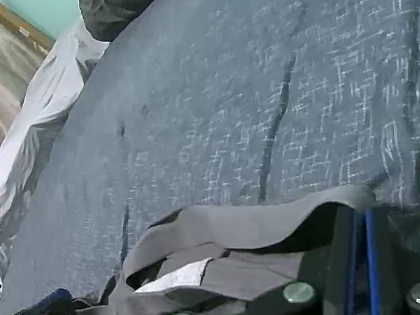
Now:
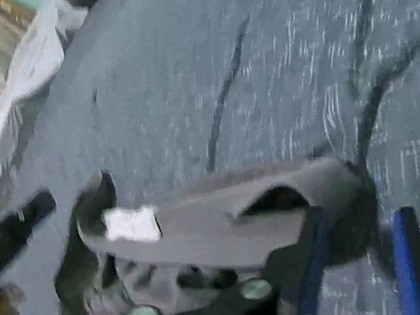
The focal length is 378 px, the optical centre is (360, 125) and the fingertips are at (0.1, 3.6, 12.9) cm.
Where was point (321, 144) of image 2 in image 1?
[379, 174]
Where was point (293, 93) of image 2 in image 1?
[347, 128]
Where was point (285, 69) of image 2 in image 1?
[336, 107]
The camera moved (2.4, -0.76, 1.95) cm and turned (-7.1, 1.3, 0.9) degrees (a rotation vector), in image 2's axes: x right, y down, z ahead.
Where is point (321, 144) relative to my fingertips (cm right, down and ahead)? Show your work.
Match in image 1: (379, 174)
Lens distortion: small
With the camera's turn undone = (379, 174) rotated by (7.1, -1.3, -0.9) degrees = (371, 127)
Shift in x = 371 - 321 = 50 px
Pixels from centre = 371 - 360 = 11 px
Depth = (focal length · move right - pixels from centre · move ahead) / shift = (378 · 2.4 - 11 · 1.95) / 50 = (907.2 - 21.45) / 50 = 885.75 / 50 = 17.7 cm
Right of the camera = (x - centre x) · depth / focal length = (321 - 360) · 17.7 / 378 = -1.8 cm
Down from the camera = (y - centre y) · depth / focal length = (144 - 125) · 17.7 / 378 = 0.9 cm
From the fingertips = (right, down, depth) - fingertips = (-1.8, 0.9, 17.7) - (0.1, 3.6, 12.9) = (-1.9, -2.7, 4.8) cm
Would closing now pinch that exact spot? no
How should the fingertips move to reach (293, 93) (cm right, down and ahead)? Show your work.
Match in image 1: (347, 128)
Lens distortion: small
With the camera's turn undone = (347, 128) rotated by (7.1, -1.3, -0.9) degrees = (338, 81)
Shift in x = 338 - 293 = 45 px
Pixels from centre = 338 - 360 = -22 px
Depth = (focal length · move right - pixels from centre · move ahead) / shift = (378 · 2.4 - (-22) · 1.95) / 45 = (907.2 - (-42.9)) / 45 = 950.1 / 45 = 21.1 cm
Right of the camera = (x - centre x) · depth / focal length = (293 - 360) · 21.1 / 378 = -3.7 cm
Down from the camera = (y - centre y) · depth / focal length = (93 - 125) · 21.1 / 378 = -1.8 cm
From the fingertips = (right, down, depth) - fingertips = (-3.7, -1.8, 21.1) - (0.1, 3.6, 12.9) = (-3.8, -5.4, 8.2) cm
Would closing now pinch that exact spot? no
